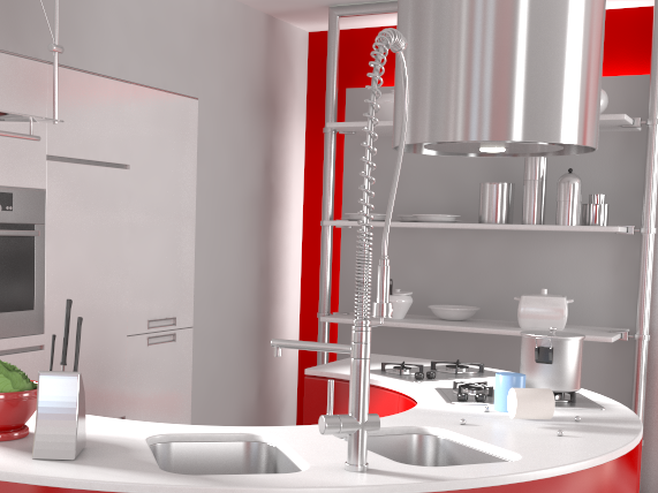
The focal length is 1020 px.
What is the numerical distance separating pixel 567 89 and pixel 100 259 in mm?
2250

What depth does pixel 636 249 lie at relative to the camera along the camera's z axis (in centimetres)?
536

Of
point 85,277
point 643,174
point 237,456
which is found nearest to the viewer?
point 237,456

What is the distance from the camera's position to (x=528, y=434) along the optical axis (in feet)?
8.45

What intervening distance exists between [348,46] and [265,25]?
0.64m

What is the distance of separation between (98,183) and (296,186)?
2042 millimetres

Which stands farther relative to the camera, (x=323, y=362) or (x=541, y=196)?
(x=323, y=362)

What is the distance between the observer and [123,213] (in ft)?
15.3

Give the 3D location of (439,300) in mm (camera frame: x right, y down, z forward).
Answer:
(612, 301, 5769)

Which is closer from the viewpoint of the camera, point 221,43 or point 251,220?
point 221,43

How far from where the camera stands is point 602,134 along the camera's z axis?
5.43 meters

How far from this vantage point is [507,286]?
5618 millimetres

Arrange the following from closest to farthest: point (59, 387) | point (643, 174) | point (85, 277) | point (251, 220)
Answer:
point (59, 387) → point (85, 277) → point (643, 174) → point (251, 220)

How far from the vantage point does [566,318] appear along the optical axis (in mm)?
5087

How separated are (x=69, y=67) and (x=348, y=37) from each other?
7.97 ft

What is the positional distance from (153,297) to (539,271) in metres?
2.07

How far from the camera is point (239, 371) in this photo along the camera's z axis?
225 inches

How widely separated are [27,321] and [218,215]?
1614 millimetres

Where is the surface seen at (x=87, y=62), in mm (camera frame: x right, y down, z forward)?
(-1039, -789, 4371)

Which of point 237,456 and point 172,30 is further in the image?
point 172,30

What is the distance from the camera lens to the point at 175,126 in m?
5.04

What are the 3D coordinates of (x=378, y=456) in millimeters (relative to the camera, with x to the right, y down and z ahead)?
(109, 463, 2245)

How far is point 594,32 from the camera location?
320cm
